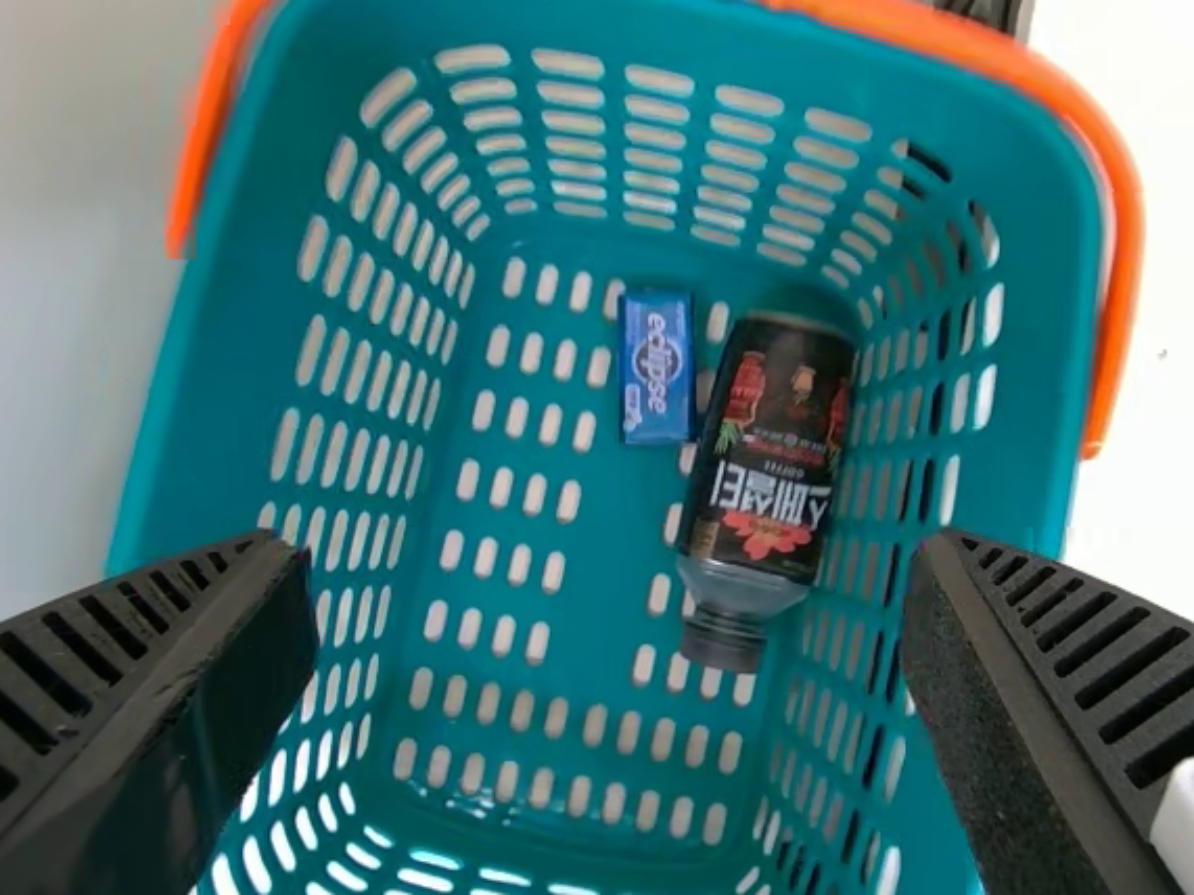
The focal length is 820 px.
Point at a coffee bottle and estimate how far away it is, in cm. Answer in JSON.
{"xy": [774, 440], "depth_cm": 36.1}
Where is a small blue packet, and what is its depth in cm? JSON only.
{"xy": [659, 369], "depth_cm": 40.1}
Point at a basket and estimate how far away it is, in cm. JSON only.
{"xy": [571, 24], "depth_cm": 27.3}
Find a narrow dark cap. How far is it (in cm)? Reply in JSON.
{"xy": [726, 638], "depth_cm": 37.1}
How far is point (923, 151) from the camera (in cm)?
29.4
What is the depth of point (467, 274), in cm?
39.8
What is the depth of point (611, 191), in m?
0.376
